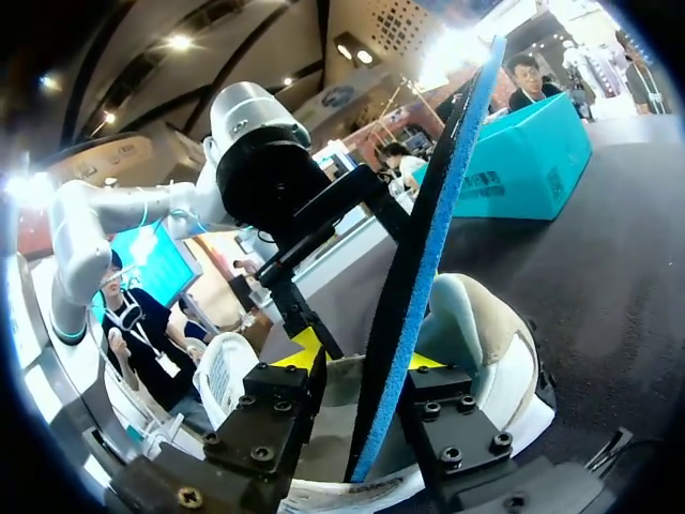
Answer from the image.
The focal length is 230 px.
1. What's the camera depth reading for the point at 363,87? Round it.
16 ft
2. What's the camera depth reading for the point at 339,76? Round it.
16 ft
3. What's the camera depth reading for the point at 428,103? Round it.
15 ft
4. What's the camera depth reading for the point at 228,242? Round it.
14 ft
